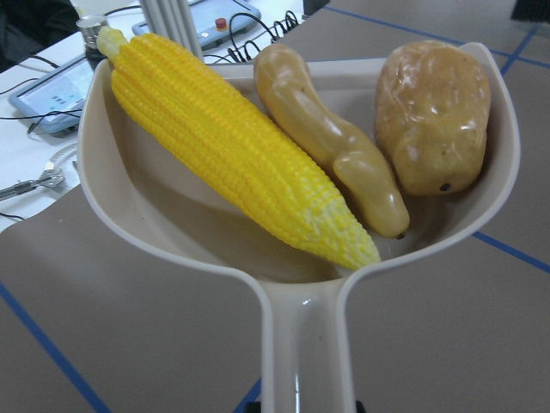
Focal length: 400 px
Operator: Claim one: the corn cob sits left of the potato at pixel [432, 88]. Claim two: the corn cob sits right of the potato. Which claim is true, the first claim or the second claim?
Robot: the first claim
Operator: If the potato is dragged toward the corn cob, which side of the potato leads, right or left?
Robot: left
